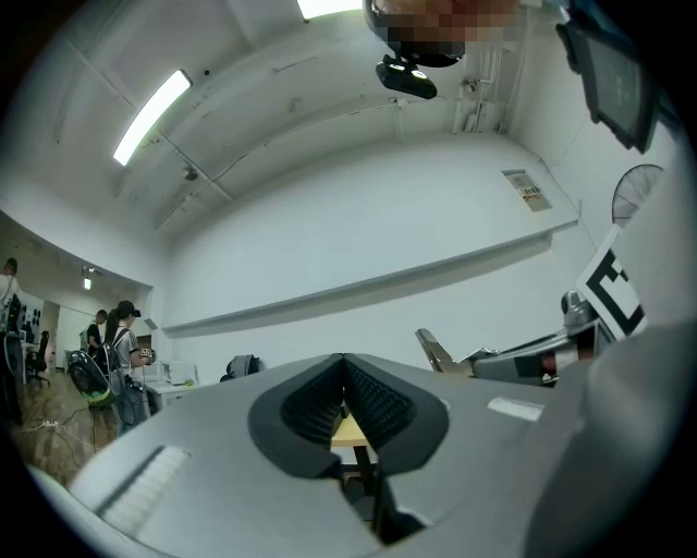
### Please report the distance between the lens and the point at column 259, row 352. In millimetres, please. Answer in JSON.
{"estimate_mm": 1344}

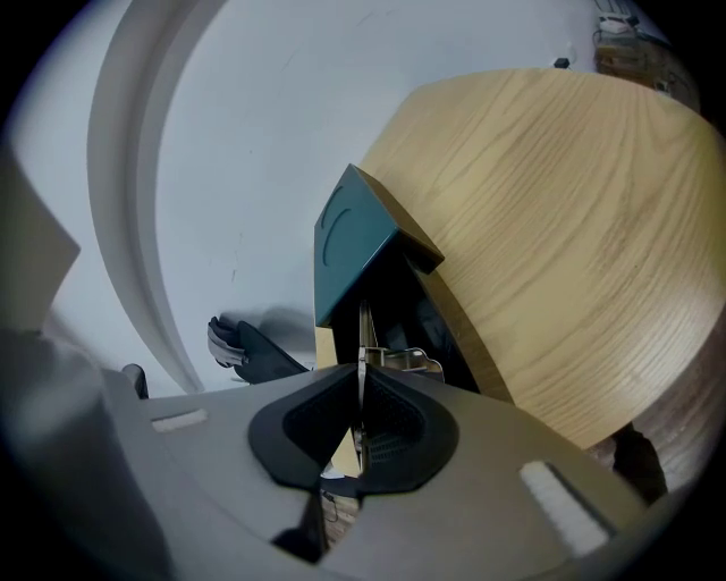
### Please report the distance between the lens and the point at column 222, row 215. In millimetres, please. Answer in JSON.
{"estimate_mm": 437}

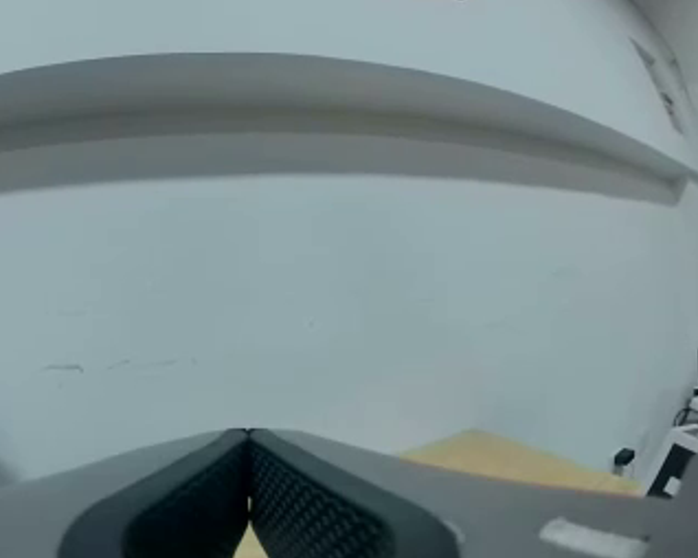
### Please report the distance between the lens and the point at column 229, row 409. In millimetres, please. Answer in JSON.
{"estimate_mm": 545}

